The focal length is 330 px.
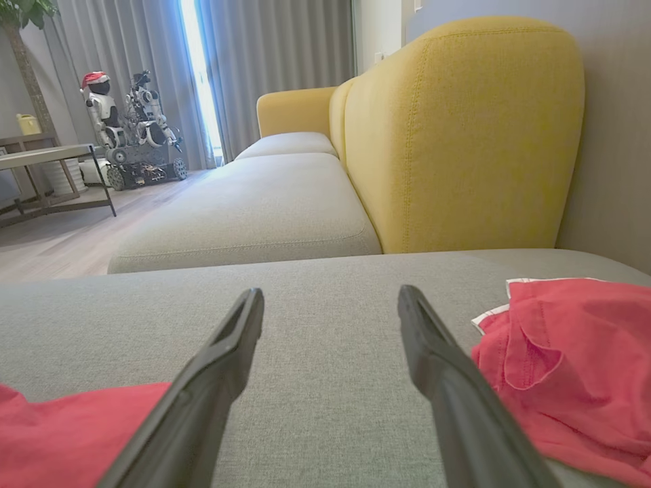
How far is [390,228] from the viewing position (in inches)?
25.39

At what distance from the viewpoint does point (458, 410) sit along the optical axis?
0.217 ft

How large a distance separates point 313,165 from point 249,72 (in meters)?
2.713

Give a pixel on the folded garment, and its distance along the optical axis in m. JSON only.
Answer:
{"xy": [14, 434], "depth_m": 0.170}

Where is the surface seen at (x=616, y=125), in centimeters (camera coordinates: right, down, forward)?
(42.5, -17.4, 48.6)

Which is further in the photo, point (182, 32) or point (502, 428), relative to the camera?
point (182, 32)

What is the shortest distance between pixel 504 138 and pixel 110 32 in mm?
3989

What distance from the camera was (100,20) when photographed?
3.179 metres

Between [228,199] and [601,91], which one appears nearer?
[601,91]

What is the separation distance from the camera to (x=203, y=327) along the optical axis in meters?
0.309

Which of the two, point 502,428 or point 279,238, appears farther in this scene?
point 279,238

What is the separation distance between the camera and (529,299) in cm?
25.2

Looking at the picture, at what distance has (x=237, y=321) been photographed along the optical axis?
0.302 ft

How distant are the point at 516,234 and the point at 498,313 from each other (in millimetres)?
374

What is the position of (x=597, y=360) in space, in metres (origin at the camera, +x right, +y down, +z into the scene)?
(0.169, 0.072, 0.197)

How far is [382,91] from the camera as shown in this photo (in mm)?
652

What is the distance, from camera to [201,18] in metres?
3.252

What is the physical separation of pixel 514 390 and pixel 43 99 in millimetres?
3905

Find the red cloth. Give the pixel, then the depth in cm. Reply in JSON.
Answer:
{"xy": [603, 367], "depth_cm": 19.5}
